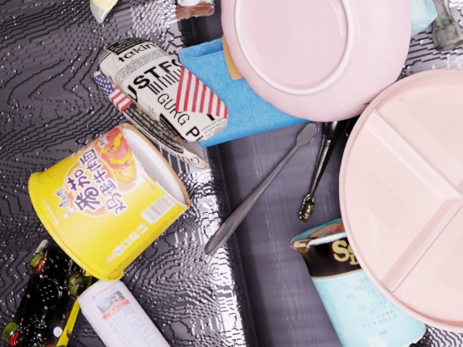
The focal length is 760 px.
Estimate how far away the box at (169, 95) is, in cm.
77.8
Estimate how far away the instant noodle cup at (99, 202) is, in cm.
77.1
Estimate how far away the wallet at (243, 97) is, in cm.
77.1
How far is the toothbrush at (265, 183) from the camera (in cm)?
78.1
